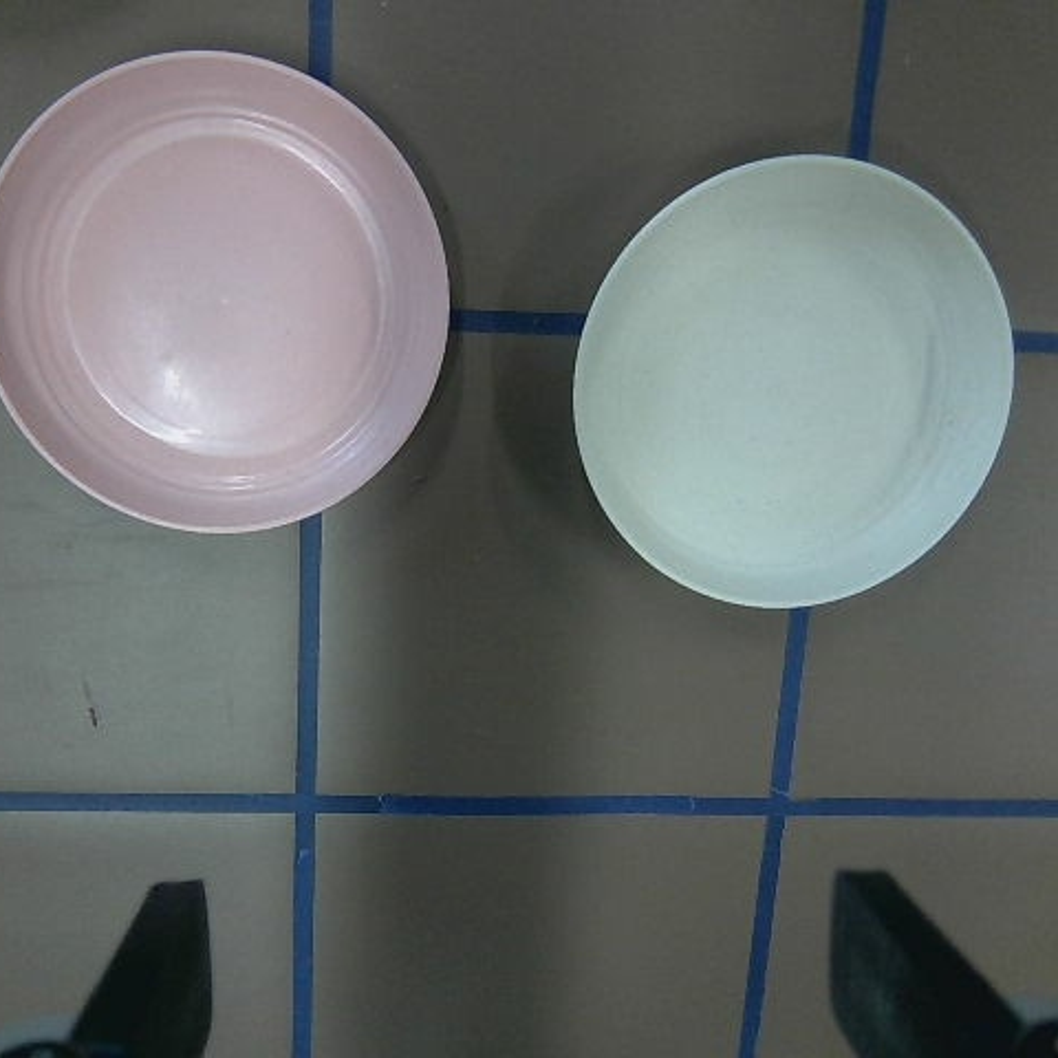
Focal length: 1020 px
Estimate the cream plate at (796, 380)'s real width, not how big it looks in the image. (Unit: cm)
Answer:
20.1 centimeters
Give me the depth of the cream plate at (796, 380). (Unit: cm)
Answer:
48.0 centimeters
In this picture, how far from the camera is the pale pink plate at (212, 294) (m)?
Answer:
0.460 meters
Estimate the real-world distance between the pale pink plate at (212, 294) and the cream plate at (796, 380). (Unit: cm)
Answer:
27.3 centimeters
